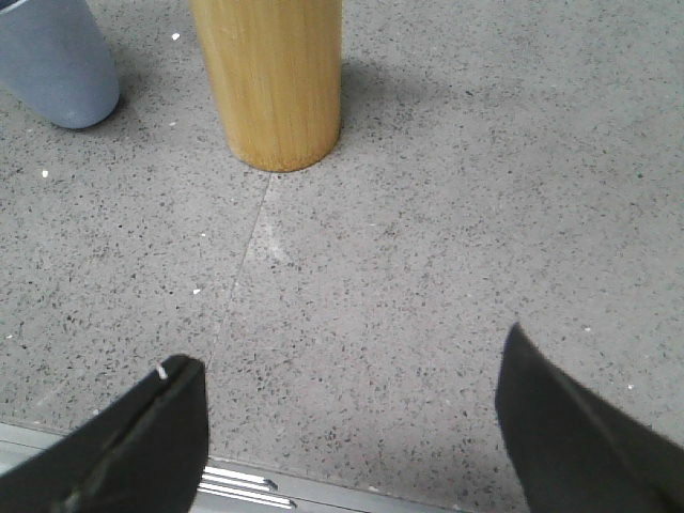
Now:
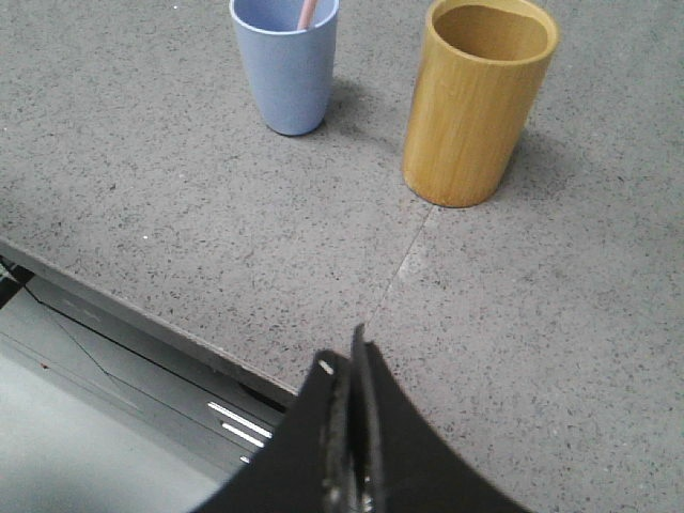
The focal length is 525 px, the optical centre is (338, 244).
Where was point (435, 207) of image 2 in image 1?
[273, 175]
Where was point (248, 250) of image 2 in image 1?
[52, 286]
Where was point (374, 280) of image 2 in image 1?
[216, 282]
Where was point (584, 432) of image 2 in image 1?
[478, 392]
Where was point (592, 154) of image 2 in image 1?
[435, 72]
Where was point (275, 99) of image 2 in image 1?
[39, 89]
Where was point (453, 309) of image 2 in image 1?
[314, 291]
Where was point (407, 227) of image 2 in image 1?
[245, 206]
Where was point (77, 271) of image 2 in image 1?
out of view
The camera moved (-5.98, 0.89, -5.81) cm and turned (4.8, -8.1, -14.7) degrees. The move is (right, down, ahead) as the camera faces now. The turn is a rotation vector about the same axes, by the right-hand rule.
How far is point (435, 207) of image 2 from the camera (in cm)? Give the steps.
Same point in image 1: (273, 175)
Lens distortion: small
Corrected for the turn = (273, 175) rotated by (-4.8, 8.1, 14.7) degrees = (361, 215)
Shift in x = 361 - 435 = -74 px
Pixels from centre = 361 - 338 = 23 px
Depth = (focal length * move right - pixels from centre * move ahead) / shift = (525 * (-5.98) - 23 * (-5.81)) / (-74) = (-3139.5 - (-133.63)) / (-74) = -3005.87 / (-74) = 40.6 cm
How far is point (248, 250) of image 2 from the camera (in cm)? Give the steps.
Same point in image 1: (52, 286)
Lens distortion: small
Corrected for the turn = (52, 286) rotated by (-4.8, 8.1, 14.7) degrees = (134, 265)
Shift in x = 134 - 248 = -114 px
Pixels from centre = 134 - 338 = -204 px
Depth = (focal length * move right - pixels from centre * move ahead) / shift = (525 * (-5.98) - (-204) * (-5.81)) / (-114) = (-3139.5 - 1185.24) / (-114) = -4324.74 / (-114) = 37.9 cm
